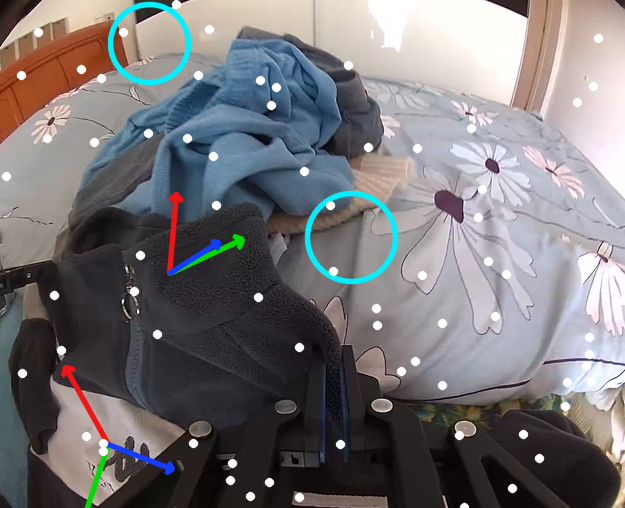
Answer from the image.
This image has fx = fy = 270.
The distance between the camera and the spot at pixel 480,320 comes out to 0.160 m.
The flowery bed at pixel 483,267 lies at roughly 0.187 m from the camera.
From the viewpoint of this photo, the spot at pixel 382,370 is 0.164 m away.
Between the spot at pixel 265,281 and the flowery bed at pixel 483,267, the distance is 0.169 m.
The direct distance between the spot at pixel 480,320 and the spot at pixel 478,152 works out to 0.365 m.
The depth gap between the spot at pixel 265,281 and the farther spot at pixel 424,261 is 0.064 m.
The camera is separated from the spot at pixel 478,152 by 0.388 m.
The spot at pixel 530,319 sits 0.155 m from the camera.
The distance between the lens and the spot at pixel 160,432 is 0.147 m.
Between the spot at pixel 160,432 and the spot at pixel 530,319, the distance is 0.296 m.
